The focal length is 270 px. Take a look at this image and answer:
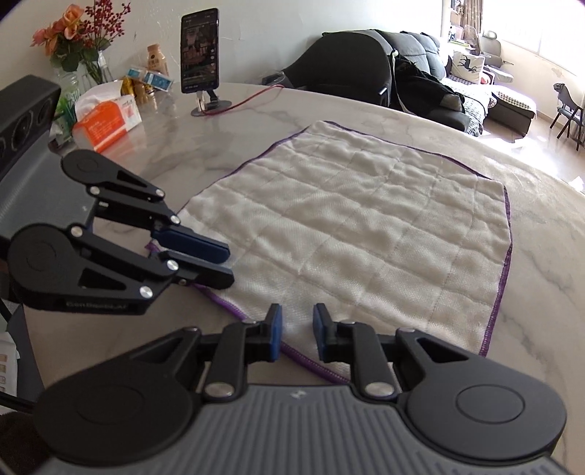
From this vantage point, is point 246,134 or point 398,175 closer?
point 398,175

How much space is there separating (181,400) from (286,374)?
4.30 inches

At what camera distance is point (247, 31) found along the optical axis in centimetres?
83.2

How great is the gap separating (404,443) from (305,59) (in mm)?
1301

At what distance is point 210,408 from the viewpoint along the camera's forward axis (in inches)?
1.89

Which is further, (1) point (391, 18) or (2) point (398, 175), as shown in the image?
(1) point (391, 18)

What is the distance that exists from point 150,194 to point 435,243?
226 mm

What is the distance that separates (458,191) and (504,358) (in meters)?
0.177

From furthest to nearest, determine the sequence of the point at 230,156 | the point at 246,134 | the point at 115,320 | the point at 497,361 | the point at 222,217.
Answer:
1. the point at 246,134
2. the point at 230,156
3. the point at 222,217
4. the point at 115,320
5. the point at 497,361

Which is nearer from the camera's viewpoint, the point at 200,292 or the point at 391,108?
the point at 200,292

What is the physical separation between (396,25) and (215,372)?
2.571m

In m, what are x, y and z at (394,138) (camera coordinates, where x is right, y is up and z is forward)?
(0.128, 0.146, 0.340)

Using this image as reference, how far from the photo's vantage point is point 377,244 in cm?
20.8

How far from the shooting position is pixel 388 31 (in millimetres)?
1572

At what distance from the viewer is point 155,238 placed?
16.7 cm

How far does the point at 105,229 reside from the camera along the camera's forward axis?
248 millimetres

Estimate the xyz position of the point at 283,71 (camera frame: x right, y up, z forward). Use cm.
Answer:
(-7.8, 76.8, 103.5)

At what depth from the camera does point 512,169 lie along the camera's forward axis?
29.0cm

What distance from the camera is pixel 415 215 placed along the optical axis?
0.228 metres

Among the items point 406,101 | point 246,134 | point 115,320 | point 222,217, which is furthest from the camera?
point 406,101

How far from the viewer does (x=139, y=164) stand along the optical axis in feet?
1.121

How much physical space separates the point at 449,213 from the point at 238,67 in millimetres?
1031

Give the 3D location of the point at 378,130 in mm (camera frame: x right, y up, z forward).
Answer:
(112, 163, 357)
